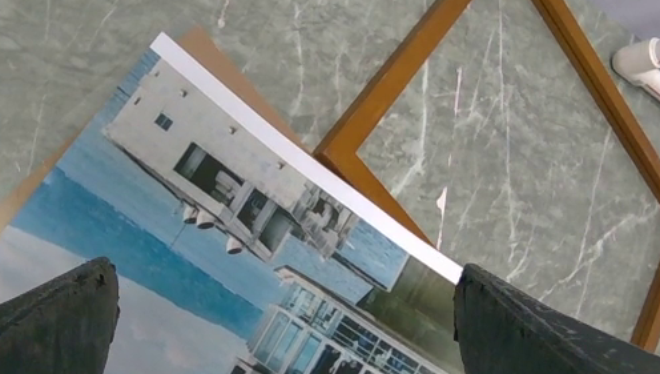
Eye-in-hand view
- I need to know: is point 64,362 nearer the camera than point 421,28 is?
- yes
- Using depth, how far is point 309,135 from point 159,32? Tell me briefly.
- The real-world distance between point 309,135 and point 159,32 is approximately 0.126m.
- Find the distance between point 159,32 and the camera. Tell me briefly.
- The depth of point 159,32 is 0.367m.
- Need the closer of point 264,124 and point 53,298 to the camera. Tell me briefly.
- Of point 264,124 and point 53,298, the one in front from the camera's view is point 53,298.
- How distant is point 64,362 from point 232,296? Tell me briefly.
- The estimated distance from point 64,362 to point 232,296 is 0.259m.
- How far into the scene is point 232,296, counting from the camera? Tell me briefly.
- Point 232,296 is at a depth of 0.368m.
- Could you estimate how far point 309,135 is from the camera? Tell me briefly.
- Point 309,135 appears at a camera distance of 0.423m.
